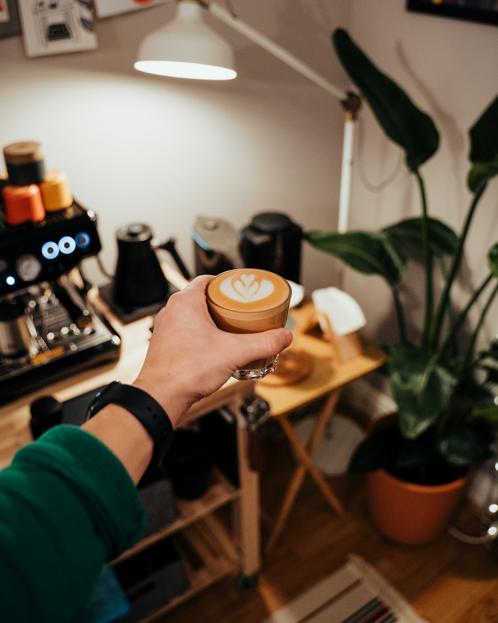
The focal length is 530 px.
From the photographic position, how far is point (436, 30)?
1612 mm

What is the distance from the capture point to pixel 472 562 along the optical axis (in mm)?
1875

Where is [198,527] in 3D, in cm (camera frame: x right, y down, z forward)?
(-18, 78, 191)

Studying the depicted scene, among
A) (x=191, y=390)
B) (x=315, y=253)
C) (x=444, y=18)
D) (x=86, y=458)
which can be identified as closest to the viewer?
(x=86, y=458)

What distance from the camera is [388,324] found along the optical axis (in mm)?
2230

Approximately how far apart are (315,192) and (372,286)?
47 cm

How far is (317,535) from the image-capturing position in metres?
1.98

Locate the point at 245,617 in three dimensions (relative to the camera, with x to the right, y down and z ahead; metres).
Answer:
(-0.01, 1.00, 1.73)

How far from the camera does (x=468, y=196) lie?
170cm

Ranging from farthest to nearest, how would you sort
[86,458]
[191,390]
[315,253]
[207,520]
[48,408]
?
[315,253] → [207,520] → [48,408] → [191,390] → [86,458]

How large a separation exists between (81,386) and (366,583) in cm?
123

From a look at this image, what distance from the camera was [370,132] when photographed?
6.46ft

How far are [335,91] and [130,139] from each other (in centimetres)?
65

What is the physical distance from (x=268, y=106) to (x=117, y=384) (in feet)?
4.86

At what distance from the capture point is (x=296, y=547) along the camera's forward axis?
6.36 ft

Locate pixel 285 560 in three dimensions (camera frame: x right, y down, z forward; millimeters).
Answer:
(130, 892, 1897)

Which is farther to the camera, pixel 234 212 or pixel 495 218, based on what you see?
pixel 234 212

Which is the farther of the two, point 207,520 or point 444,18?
point 207,520

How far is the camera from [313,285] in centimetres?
239

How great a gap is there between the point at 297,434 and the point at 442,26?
1643mm

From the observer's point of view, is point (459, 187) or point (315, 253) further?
point (315, 253)

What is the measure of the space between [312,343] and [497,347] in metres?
0.57

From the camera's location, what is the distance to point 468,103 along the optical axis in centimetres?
160
